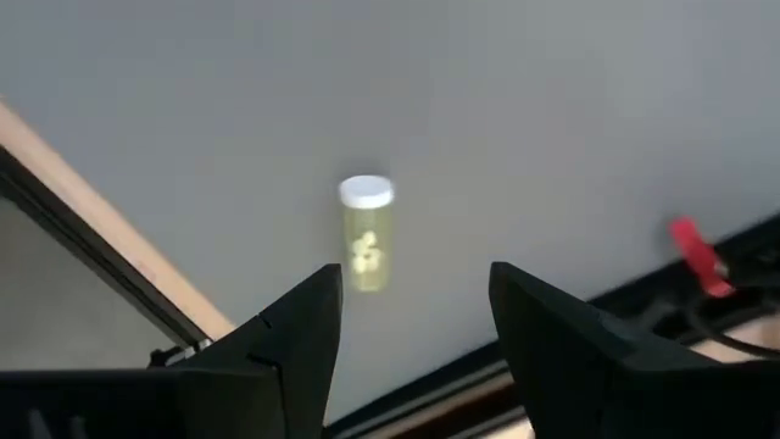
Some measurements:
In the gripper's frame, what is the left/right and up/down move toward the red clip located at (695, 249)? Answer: right by 175 mm; down by 45 mm
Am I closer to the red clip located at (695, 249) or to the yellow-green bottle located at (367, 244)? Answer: the yellow-green bottle
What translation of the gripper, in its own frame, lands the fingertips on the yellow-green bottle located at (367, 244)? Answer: left by 21 mm; down by 33 mm; forward by 99 mm
